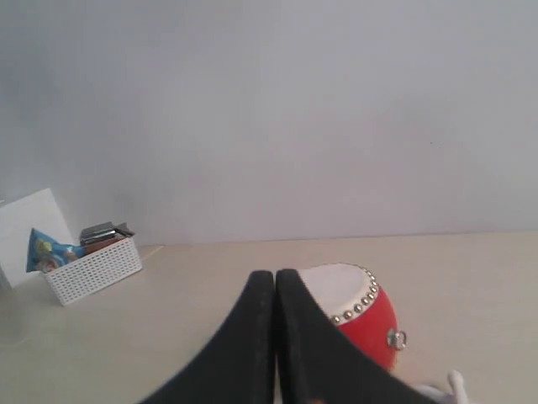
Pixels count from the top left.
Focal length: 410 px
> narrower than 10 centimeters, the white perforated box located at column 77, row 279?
Yes.
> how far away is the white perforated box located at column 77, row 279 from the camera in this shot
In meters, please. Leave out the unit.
0.911
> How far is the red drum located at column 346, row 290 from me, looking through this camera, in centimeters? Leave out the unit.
42.1
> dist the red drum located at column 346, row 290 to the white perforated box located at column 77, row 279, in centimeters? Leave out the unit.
70.3
